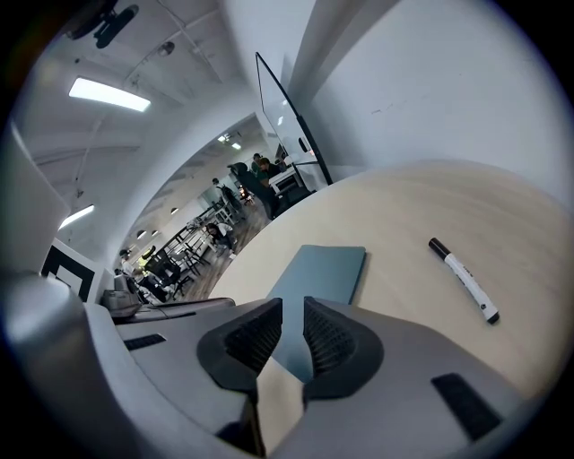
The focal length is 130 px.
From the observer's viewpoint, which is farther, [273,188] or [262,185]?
[273,188]

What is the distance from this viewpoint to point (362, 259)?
8.71 inches

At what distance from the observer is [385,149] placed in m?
0.619

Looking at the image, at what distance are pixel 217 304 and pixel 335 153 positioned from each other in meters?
1.478

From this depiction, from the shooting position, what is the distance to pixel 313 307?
9.0 centimetres

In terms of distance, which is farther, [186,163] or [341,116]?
[186,163]

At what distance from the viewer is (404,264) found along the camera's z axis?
17.4 centimetres

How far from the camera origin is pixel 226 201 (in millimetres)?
4432

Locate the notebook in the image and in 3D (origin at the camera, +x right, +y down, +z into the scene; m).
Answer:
(325, 270), at (0.065, 0.073, 0.245)

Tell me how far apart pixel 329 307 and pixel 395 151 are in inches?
33.88

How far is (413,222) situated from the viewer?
0.218 metres

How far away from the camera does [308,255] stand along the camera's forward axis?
0.303 m

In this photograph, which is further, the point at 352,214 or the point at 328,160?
the point at 328,160

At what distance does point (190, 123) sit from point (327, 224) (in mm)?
3619

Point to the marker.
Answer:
(463, 279)

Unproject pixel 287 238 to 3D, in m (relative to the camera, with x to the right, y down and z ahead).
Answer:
(-0.010, 0.021, 0.437)

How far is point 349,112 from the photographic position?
67.8 cm

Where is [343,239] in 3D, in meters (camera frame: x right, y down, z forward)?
(0.120, 0.019, 0.294)

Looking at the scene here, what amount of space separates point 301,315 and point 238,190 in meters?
5.196
